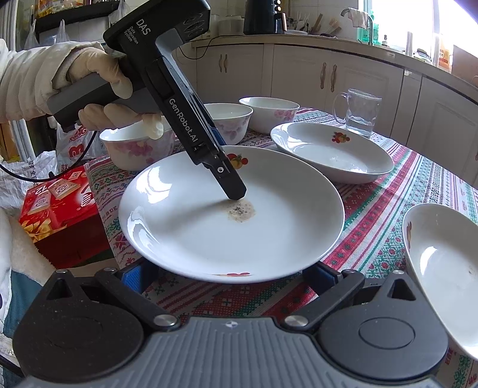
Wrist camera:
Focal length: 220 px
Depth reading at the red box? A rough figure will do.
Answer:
About 39 centimeters from the camera.
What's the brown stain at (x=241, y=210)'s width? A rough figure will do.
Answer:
That'd be about 2 centimeters.
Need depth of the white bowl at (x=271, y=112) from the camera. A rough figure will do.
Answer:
The white bowl at (x=271, y=112) sits about 33 centimeters away.
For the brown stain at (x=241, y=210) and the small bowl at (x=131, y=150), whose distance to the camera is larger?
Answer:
The small bowl is more distant.
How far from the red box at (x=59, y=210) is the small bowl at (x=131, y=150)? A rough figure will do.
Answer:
Estimated: 33 centimeters.
